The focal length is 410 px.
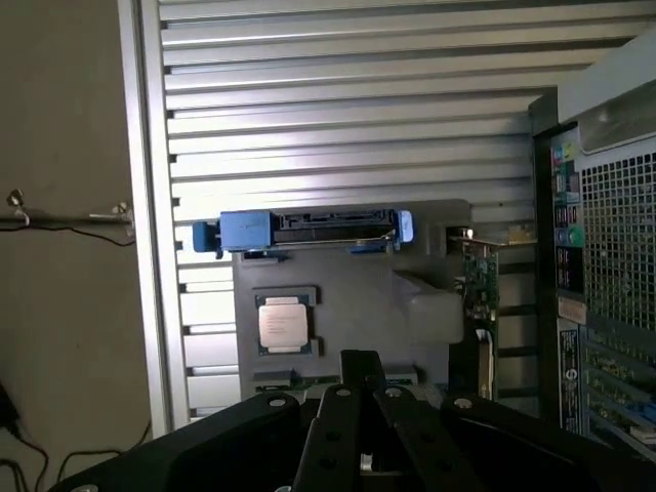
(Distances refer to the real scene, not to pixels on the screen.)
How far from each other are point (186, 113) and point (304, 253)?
16.8cm

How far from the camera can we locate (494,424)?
9.5cm

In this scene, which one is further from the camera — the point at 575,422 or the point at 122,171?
the point at 122,171

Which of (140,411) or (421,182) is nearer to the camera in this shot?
(421,182)

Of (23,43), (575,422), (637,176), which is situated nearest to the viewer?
(637,176)

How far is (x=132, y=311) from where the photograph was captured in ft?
3.963

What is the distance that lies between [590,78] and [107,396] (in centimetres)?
140.2

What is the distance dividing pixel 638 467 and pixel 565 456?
0.040 ft

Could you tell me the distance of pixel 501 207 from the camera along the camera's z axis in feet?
1.206

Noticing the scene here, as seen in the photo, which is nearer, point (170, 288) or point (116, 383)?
point (170, 288)

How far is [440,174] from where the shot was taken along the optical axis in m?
0.367

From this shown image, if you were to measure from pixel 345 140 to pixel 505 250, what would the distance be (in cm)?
17.8

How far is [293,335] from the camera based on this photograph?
0.352 meters

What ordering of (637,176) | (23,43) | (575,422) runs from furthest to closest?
1. (23,43)
2. (575,422)
3. (637,176)

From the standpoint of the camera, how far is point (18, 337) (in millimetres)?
1229

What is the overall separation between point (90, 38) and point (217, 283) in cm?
118.7

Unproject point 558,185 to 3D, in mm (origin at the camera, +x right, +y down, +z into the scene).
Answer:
(195, -56, 339)

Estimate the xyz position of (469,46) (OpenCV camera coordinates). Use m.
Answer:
(0.128, -0.184, 0.361)

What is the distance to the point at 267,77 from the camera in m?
0.363

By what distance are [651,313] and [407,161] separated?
0.212 metres

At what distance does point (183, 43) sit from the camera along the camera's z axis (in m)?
0.361

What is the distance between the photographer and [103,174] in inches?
46.67

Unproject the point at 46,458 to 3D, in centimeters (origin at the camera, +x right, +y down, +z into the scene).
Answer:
(-87.8, 65.1, 124.7)
